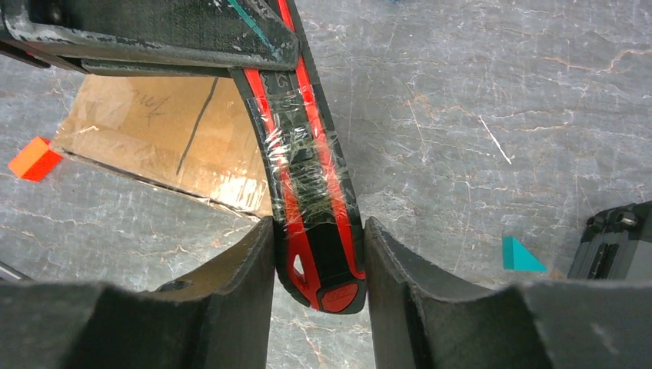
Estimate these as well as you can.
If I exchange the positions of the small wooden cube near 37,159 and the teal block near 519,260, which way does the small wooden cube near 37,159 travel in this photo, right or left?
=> right
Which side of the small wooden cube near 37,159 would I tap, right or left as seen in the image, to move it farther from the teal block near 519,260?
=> right
